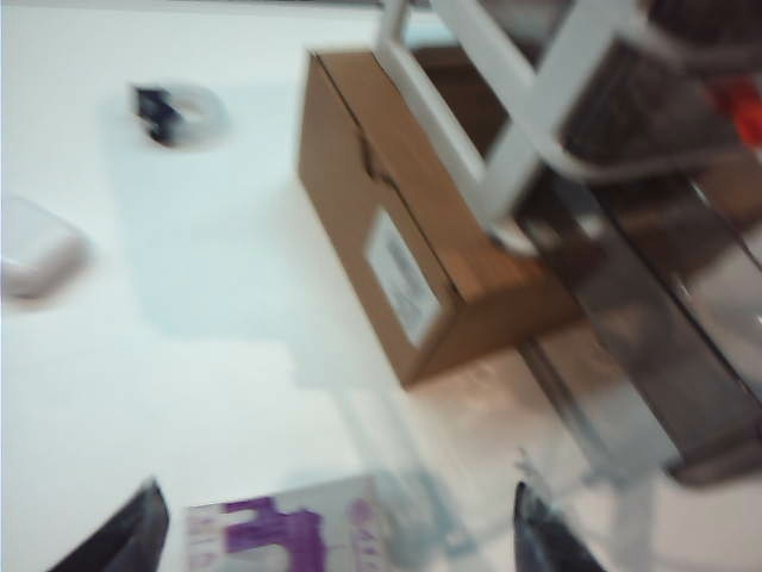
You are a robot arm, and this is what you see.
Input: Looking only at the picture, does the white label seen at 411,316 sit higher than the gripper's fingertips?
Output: Yes.
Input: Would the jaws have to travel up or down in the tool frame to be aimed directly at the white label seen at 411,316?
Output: To aim directly at the white label seen at 411,316, the end effector must shift, in its own frame, down.
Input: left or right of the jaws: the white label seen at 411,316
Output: The side of the gripper that the white label seen at 411,316 is on is the right.
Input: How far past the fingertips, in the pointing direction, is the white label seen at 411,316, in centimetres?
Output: Along where the gripper points, the separation between its tips and the white label seen at 411,316 is 15 cm.
